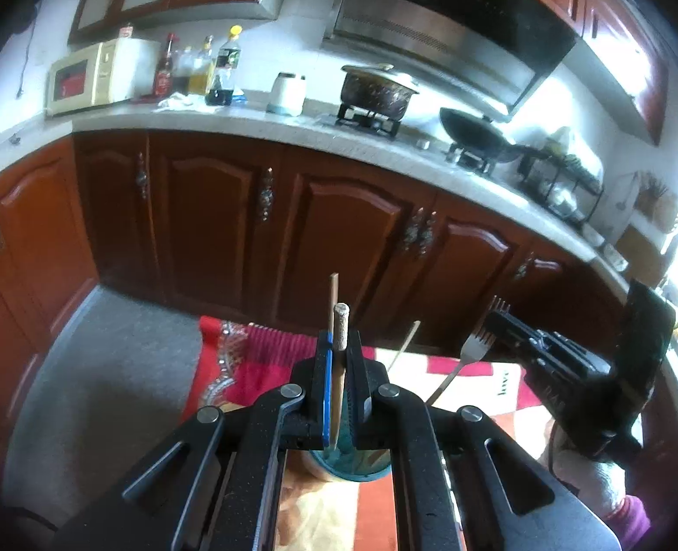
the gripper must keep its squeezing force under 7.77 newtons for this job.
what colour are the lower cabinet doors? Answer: reddish brown
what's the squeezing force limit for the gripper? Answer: the gripper has to stay under 7.77 newtons.
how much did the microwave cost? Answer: i can't tell the microwave's price from a photo.
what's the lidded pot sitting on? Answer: a stove burner
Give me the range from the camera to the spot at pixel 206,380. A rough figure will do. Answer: 35cm
